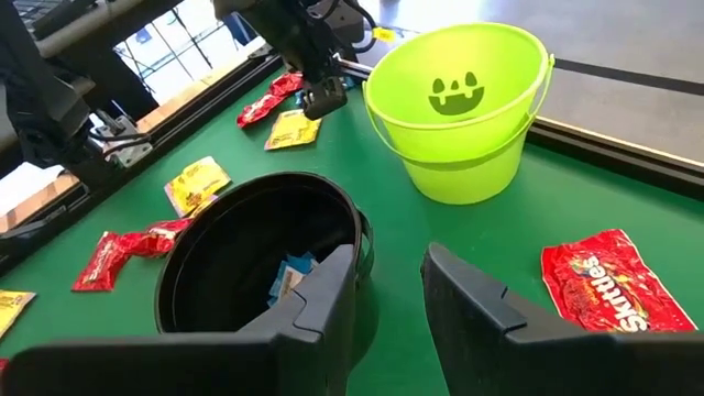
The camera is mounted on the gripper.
- Is it the spot at pixel [655, 265] or the spot at pixel [6, 303] that's closer to the camera? Reply in plain English.
- Looks like the spot at pixel [655, 265].
- the depth at the spot at pixel [432, 205]? Reply in plain English.
- 14.2 inches.
- The spot at pixel [378, 174] and the spot at pixel [559, 89]: which one is nearer to the camera? Reply in plain English.
- Looks like the spot at pixel [378, 174].
- Can you tell if the spot at pixel [100, 54] is more than 10 inches away from the camera?
- yes
- How far does the spot at pixel [134, 138] lie from the point of view of this shot? Reply in plain English.
- It's roughly 22.6 inches from the lens.
- What's the straight distance from the spot at pixel [655, 265] over to the spot at pixel [100, 54]? Reply in plain English.
- My estimate is 38.8 inches.
